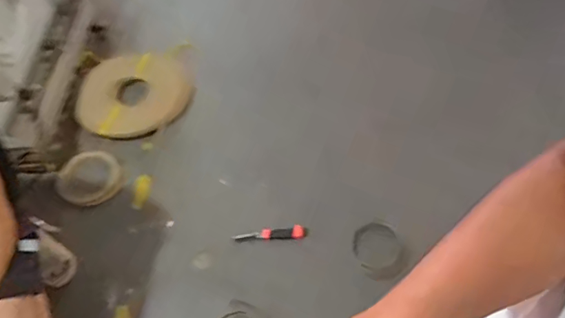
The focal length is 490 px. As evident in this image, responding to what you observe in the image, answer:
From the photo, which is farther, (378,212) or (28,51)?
(28,51)

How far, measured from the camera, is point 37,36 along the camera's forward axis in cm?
195.7

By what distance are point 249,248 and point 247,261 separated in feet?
0.131

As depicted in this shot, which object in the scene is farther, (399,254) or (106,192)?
(106,192)

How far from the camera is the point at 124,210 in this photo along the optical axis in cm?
162.8

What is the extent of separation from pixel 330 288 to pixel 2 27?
1452mm

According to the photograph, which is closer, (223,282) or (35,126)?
(223,282)

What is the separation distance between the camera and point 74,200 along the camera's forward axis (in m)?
1.761

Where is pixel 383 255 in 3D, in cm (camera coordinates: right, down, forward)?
(31.0, 29.7, 149.9)

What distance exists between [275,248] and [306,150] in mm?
401

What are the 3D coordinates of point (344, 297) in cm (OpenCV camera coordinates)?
(20.1, 45.0, 159.1)

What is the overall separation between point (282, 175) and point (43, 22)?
123.9 centimetres

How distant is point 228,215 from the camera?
5.367ft

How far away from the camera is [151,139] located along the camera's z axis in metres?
1.920

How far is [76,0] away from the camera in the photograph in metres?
2.155

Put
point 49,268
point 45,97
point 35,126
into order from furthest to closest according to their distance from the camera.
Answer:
point 45,97, point 35,126, point 49,268

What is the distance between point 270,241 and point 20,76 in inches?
44.07

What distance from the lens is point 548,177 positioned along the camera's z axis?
345 millimetres

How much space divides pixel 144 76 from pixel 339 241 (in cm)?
108.4

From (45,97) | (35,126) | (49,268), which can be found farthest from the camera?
(45,97)

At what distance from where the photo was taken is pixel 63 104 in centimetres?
204.2

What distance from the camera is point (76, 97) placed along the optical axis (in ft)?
6.774

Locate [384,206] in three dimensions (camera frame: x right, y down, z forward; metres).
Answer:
(0.323, 0.151, 1.543)
